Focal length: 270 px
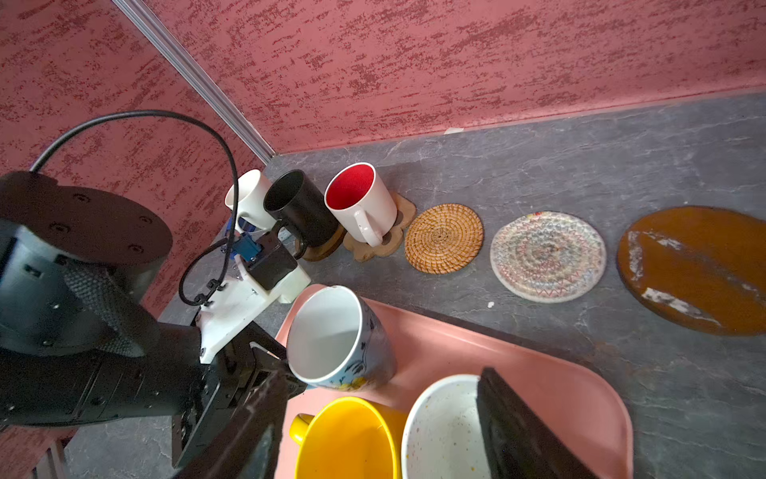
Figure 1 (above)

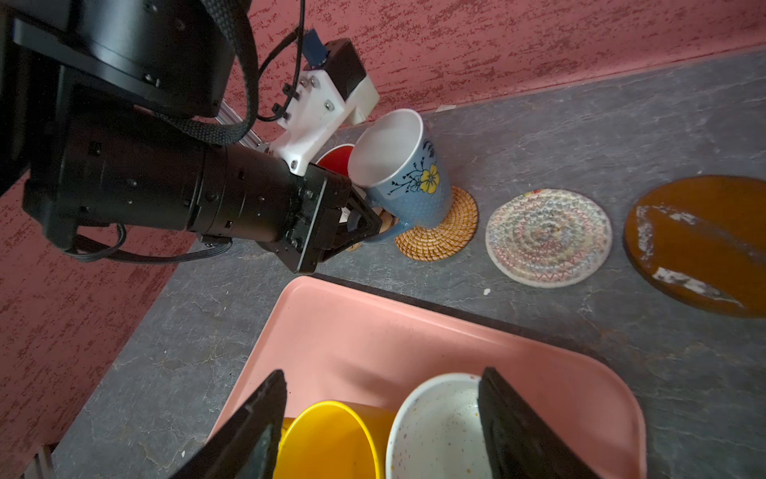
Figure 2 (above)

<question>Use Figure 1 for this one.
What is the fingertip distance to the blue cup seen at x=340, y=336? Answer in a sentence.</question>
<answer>The gap between the jaw tips and the blue cup seen at x=340, y=336 is about 7.9 inches.</answer>
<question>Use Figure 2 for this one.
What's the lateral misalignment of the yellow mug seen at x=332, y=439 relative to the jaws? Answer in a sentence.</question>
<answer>I need to move sideways to line up with the yellow mug seen at x=332, y=439, and the move is 1.3 inches to the left.</answer>
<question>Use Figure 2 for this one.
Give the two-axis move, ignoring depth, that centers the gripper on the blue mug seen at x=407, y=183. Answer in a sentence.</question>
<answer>To aim the arm at the blue mug seen at x=407, y=183, jog it 1.1 inches to the right and 0.8 inches up.</answer>
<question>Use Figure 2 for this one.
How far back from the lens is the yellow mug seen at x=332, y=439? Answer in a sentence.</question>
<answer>The distance from the camera to the yellow mug seen at x=332, y=439 is 8.3 inches.</answer>
